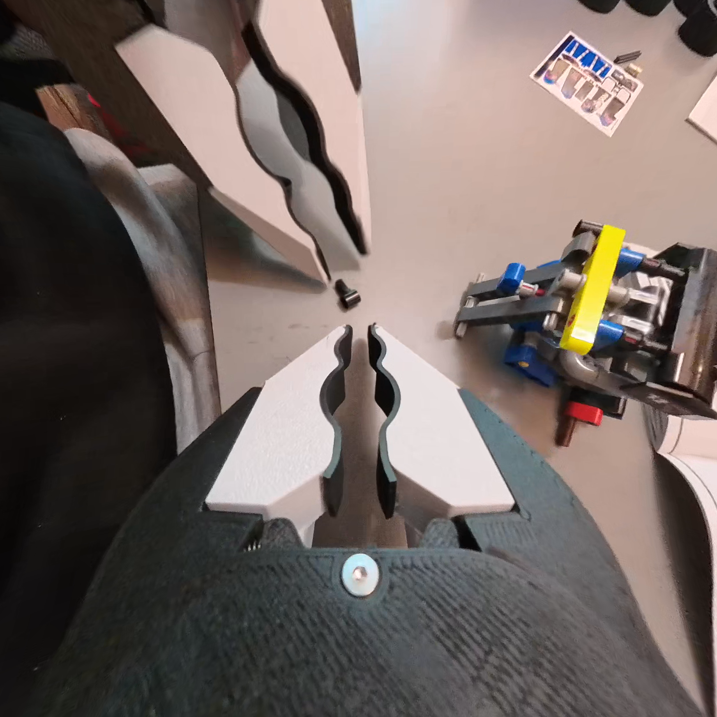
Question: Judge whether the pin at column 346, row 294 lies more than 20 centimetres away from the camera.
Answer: No.

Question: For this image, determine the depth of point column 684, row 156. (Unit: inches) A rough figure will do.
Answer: 10

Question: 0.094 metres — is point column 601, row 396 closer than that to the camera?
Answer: No.

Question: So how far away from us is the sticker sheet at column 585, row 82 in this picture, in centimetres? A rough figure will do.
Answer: 25

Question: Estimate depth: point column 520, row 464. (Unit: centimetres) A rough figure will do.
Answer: 7

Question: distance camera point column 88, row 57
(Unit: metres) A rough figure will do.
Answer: 0.09

